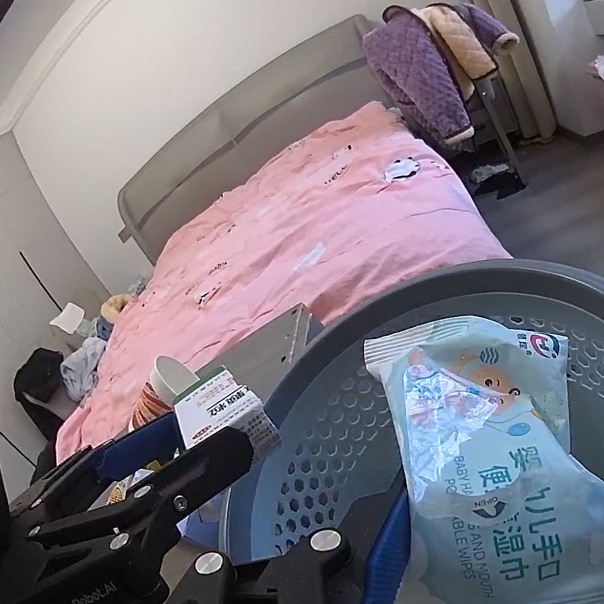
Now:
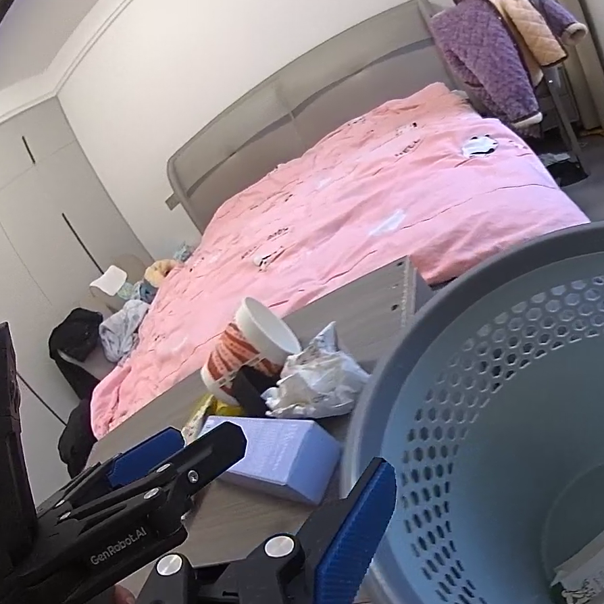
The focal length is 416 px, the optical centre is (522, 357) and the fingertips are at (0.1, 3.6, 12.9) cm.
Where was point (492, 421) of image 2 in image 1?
[372, 468]
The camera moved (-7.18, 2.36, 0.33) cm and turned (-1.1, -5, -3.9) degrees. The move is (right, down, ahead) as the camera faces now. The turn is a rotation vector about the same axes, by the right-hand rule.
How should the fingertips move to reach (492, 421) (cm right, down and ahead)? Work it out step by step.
Match in image 1: (372, 468)
Lens distortion: too large to triangulate
Depth ≈ 30.8 cm
Right of the camera = (x - centre x) · depth / focal length = (492 - 522) · 30.8 / 416 = -2.2 cm
Down from the camera = (y - centre y) · depth / focal length = (421 - 357) · 30.8 / 416 = 4.7 cm
Offset = (right, down, depth) - fingertips = (-2.2, 4.7, 30.8) - (0.1, 3.6, 12.9) = (-2.3, 1.1, 17.9) cm
Would the fingertips close on that exact spot? no
